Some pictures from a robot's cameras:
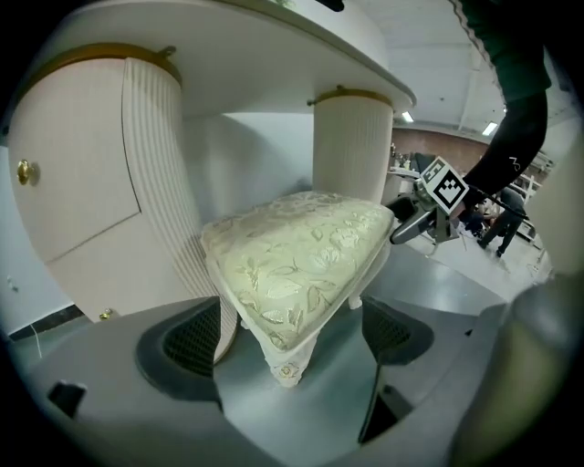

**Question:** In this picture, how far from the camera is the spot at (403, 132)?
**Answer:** The camera is 4096mm from the spot at (403, 132).

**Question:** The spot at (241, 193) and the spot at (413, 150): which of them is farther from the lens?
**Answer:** Probably the spot at (413, 150).

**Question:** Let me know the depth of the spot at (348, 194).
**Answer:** Depth: 427mm.

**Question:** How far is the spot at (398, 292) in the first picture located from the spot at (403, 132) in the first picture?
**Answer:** That's roughly 6960mm.

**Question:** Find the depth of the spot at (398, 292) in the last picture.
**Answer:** The spot at (398, 292) in the last picture sits about 546mm away.

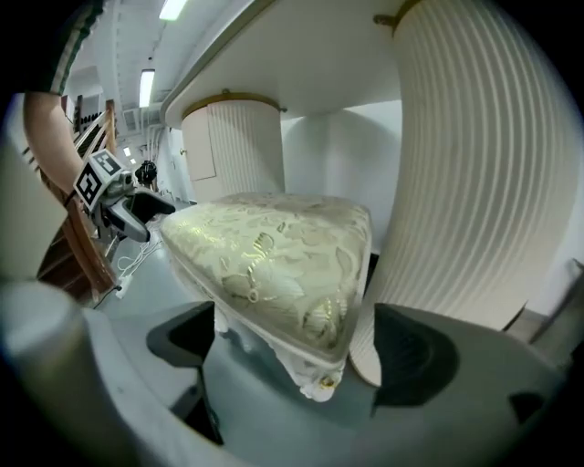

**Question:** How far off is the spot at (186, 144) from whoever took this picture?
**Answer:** Close to 326mm.

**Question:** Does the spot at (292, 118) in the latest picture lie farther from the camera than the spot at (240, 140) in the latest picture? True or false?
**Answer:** true

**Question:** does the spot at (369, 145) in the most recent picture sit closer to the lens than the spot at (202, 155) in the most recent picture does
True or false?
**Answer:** false

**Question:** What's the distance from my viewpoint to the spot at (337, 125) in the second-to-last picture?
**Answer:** Looks like 337mm.

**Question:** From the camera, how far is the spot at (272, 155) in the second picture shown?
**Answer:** About 448mm.

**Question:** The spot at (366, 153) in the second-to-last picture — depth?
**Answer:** Roughly 344mm from the viewpoint.

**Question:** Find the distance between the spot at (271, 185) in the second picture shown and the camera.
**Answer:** 480mm.

